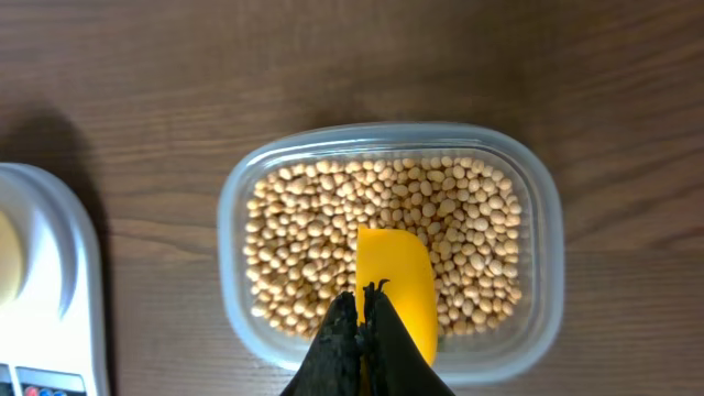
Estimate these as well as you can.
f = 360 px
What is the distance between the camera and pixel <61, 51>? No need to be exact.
285 mm.
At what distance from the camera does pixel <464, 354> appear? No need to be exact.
168 mm.
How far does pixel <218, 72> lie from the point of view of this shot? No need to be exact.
256 mm.
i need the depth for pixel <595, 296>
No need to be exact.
212 mm.
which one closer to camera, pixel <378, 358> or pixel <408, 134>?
Pixel <378, 358>.
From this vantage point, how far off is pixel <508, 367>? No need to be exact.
154 mm.
